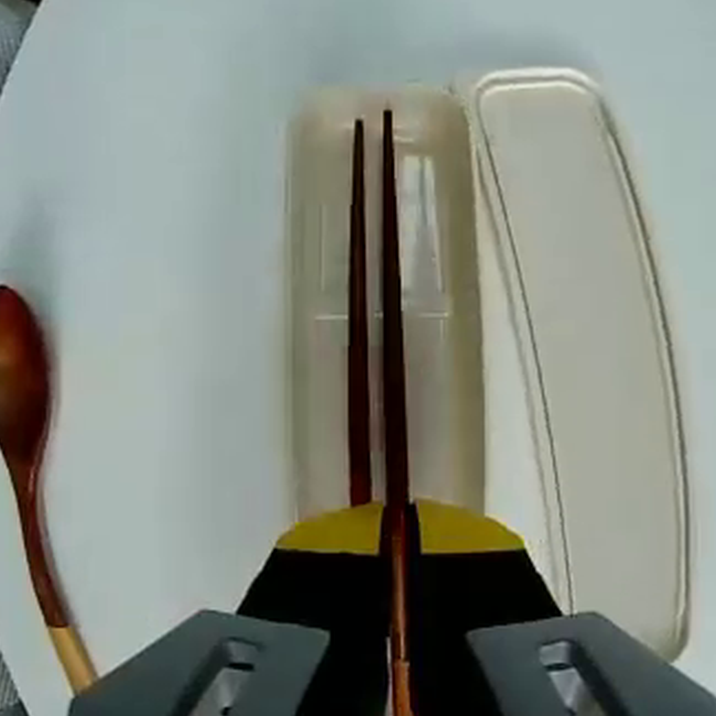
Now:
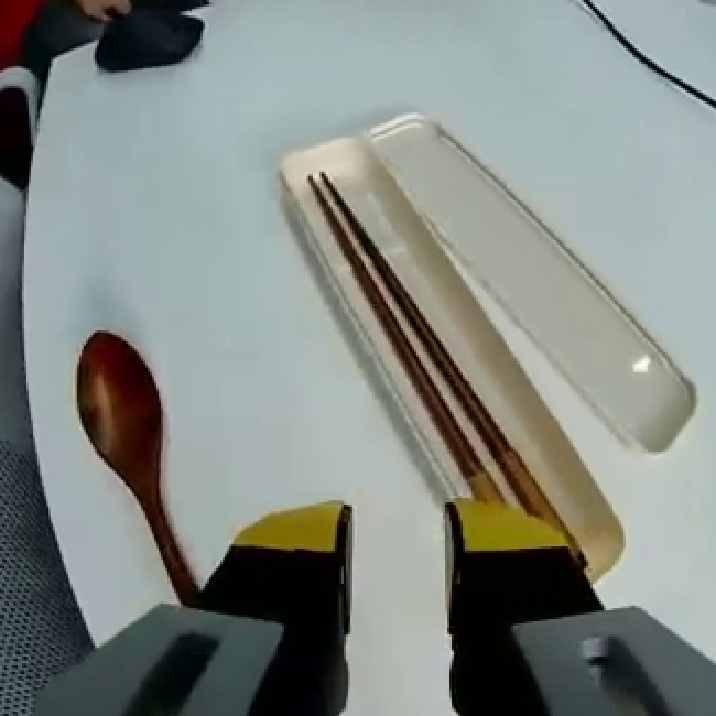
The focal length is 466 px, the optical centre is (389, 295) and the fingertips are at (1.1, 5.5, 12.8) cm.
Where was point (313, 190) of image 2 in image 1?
[355, 145]
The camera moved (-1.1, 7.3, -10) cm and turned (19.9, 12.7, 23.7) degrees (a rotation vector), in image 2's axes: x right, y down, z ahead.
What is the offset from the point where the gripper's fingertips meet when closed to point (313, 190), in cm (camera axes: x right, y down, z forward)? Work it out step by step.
Same point in image 1: (355, 145)
Lens distortion: small
Without the rotation = (355, 145) rotated by (-19.9, -12.7, -23.7) degrees = (228, 353)
Shift in y = 353 − 190 = 163 px
Pixels from centre = 353 − 295 = 58 px
Depth = (focal length × move down − pixels from centre × move ahead) ÷ shift = (466 × 7.3 − 58 × (-10)) ÷ 163 = (3401.8 − (-580)) ÷ 163 = 3981.8 ÷ 163 = 24.4 cm
Right of the camera ≈ -4.1 cm
Down from the camera ≈ -5.7 cm
Offset = (right, down, depth) − fingertips = (-4.1, -5.7, 24.4) − (1.1, 5.5, 12.8) = (-5.2, -11.2, 11.6) cm
Between the fingers? no
